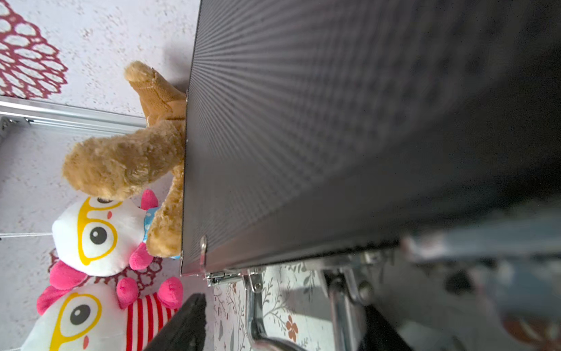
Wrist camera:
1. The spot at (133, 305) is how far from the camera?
33.3 centimeters.
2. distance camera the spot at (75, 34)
It's 32.5 centimeters away.
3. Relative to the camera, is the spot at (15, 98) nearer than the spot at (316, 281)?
No
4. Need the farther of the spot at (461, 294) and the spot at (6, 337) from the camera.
The spot at (6, 337) lies farther out.
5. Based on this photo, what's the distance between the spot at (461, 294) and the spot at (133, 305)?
roughly 40.8 centimeters
